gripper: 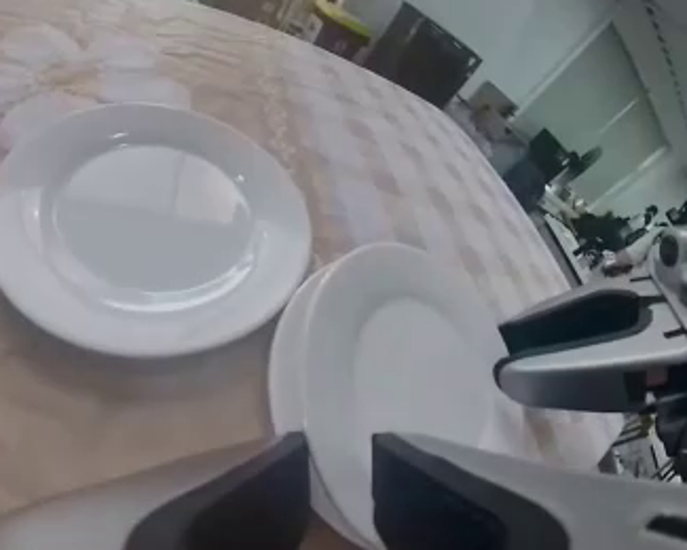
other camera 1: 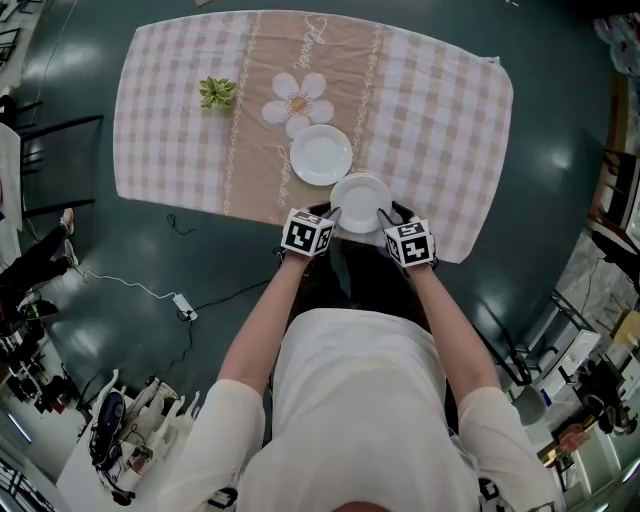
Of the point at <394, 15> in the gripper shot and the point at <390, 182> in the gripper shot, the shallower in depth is the point at <390, 182> in the gripper shot.
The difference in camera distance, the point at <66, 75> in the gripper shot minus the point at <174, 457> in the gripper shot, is 2.2 in.
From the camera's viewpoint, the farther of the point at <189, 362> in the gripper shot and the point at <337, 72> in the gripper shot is the point at <337, 72> in the gripper shot.
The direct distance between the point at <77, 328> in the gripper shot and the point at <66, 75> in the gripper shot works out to 7.4 in.
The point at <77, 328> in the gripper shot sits 3.3 in from the camera.
